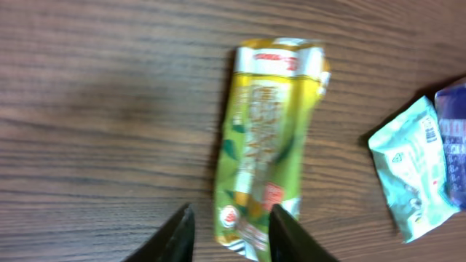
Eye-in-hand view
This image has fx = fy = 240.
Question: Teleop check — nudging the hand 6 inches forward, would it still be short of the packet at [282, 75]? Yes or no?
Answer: No

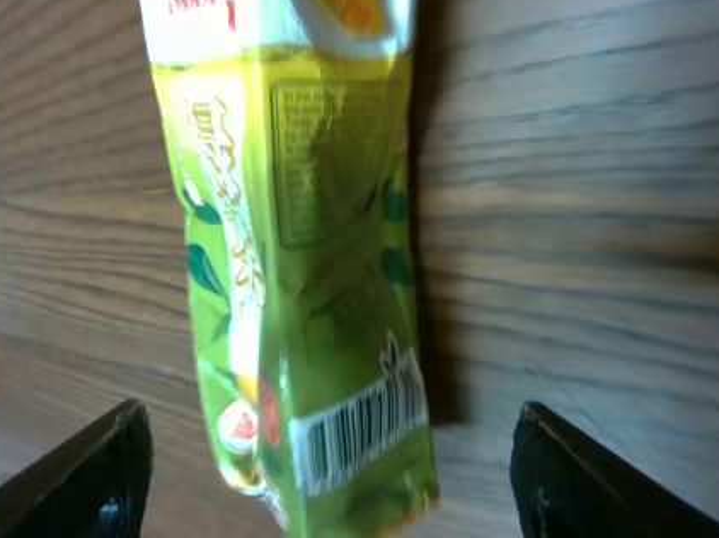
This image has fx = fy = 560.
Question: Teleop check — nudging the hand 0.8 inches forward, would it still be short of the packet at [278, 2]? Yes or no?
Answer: Yes

